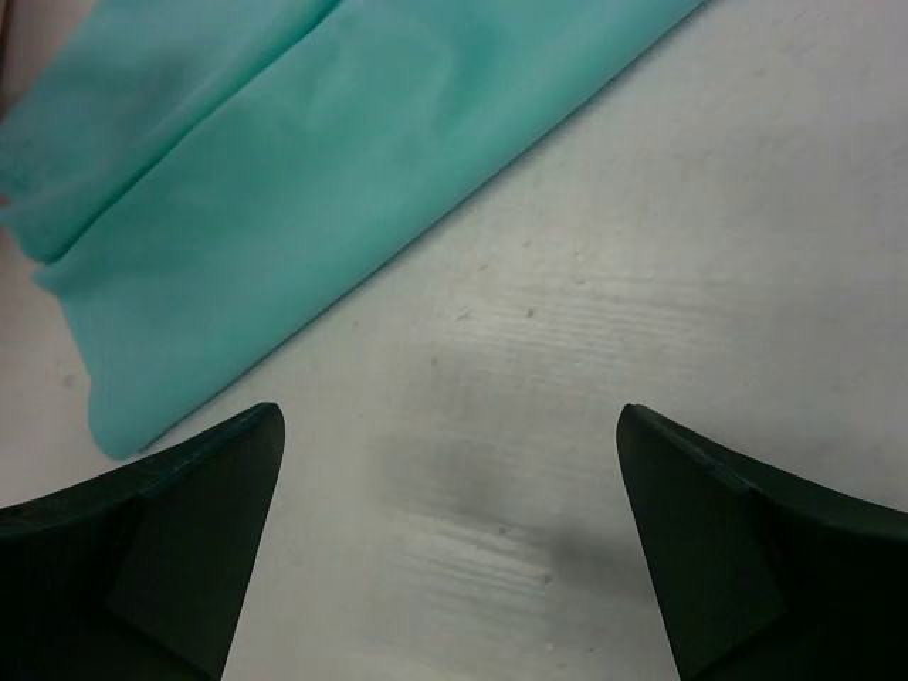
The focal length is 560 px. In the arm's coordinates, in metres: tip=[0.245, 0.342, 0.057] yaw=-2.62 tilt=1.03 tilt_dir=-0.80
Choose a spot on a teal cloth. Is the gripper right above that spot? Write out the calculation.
Teal cloth: pixel (216, 162)
Spot straight below the gripper: (494, 407)
Error right in the picture ~ -0.126 m
Error up in the picture ~ 0.107 m
Picture right, in the arm's axes = (cos(yaw), sin(yaw)) = (cos(-2.62), sin(-2.62)) = (-0.867, -0.498)
Picture up, in the arm's axes = (-sin(yaw), cos(yaw)) = (0.498, -0.867)
Move = error right * picture right + error up * picture up = -0.126 * (-0.867, -0.498) + 0.107 * (0.498, -0.867) = (0.163, -0.030) m
Goal = tip + move = (0.245, 0.342) + (0.163, -0.030) = (0.408, 0.312) m
Distance to move = sqrt(0.163**2 + (-0.030)**2) = 0.166 m
Lined up (within 0.02 m)? 0.166 >= 0.02, so no
